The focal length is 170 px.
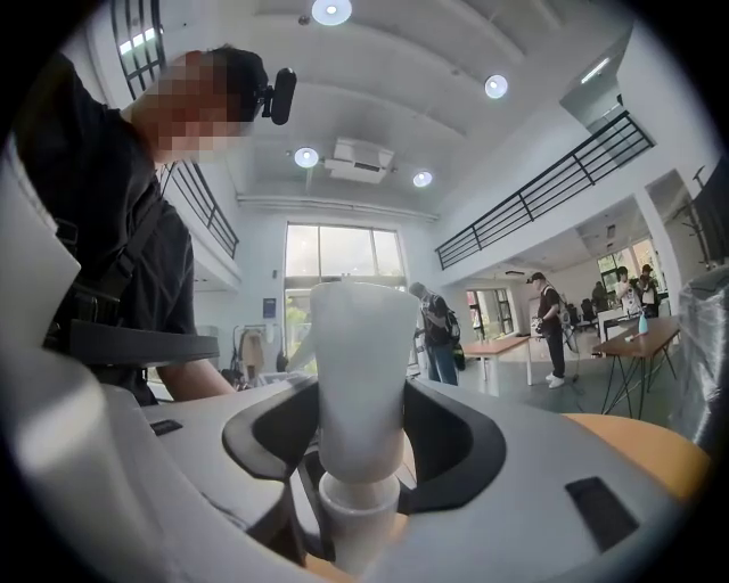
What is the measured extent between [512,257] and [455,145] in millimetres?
3938

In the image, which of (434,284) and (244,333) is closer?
(244,333)

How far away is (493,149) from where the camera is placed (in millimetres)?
3561

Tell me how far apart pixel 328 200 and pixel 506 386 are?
673.7 centimetres

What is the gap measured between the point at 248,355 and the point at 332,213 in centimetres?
500.4

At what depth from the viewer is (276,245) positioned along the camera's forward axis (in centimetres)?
475.5

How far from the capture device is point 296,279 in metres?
4.998

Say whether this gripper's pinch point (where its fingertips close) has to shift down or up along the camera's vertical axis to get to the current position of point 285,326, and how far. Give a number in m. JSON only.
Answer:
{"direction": "down", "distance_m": 0.992}

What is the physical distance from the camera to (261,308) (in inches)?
165.88

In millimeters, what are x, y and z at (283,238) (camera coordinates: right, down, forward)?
(-2535, -1574, 4882)

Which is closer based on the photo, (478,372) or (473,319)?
(478,372)

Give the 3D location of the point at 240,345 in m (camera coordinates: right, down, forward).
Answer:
(-2.874, 1.303, 3.352)

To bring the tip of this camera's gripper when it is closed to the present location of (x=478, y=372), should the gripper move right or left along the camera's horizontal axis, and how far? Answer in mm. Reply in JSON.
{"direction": "right", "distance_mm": 2951}

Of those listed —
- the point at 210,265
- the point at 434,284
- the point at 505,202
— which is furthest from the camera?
the point at 434,284

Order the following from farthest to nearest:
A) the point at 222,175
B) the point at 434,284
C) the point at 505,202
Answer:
the point at 434,284 → the point at 505,202 → the point at 222,175

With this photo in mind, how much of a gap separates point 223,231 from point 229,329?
2508 millimetres

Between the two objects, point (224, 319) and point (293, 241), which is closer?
point (224, 319)

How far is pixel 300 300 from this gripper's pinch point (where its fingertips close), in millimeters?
5196

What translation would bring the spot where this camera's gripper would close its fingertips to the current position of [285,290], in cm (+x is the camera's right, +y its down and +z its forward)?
(-235.8, -0.8, 469.8)

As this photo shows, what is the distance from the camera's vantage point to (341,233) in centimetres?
581.1

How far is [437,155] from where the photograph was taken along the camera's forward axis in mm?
4569

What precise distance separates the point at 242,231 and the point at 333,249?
2957 mm

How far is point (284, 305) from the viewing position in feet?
15.150

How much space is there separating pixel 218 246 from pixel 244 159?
9.748ft

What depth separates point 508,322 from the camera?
624.5 centimetres

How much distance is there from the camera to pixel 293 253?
5.101 metres

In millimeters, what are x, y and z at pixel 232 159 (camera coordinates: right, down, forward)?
(-3348, -3285, 3056)
